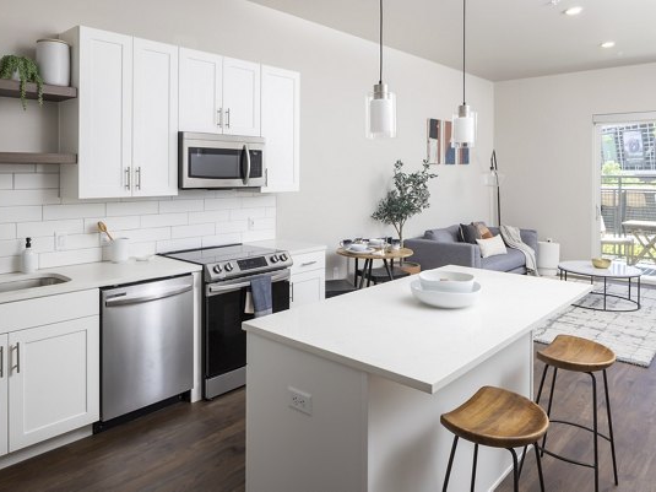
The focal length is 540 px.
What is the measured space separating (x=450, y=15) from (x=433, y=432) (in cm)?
383

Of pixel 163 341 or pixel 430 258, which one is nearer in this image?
pixel 163 341

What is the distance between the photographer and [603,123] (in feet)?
24.1

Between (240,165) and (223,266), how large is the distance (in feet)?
2.76

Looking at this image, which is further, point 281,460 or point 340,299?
point 340,299

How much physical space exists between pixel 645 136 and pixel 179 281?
22.1ft

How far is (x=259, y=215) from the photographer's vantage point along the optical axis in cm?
451

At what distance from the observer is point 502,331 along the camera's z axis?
2.08 meters

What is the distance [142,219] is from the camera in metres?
3.67

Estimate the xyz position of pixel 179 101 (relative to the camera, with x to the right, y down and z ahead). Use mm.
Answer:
(-969, -945, 3497)

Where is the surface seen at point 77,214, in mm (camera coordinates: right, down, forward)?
(-1561, -199, 3332)

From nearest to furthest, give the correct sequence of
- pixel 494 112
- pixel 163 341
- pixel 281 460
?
1. pixel 281 460
2. pixel 163 341
3. pixel 494 112

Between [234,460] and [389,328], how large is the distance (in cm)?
122

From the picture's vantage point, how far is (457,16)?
188 inches

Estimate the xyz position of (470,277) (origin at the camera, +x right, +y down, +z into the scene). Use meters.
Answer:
(0.69, 0.15, 2.62)

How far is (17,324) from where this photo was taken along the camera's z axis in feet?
8.28

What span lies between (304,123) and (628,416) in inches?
134

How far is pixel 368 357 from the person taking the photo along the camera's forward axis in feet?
5.83

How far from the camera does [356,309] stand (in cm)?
241

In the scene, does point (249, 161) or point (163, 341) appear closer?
point (163, 341)

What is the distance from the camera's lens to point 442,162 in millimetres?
6975

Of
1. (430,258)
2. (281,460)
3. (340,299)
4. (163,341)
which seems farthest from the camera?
(430,258)

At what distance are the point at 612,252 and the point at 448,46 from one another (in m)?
3.98
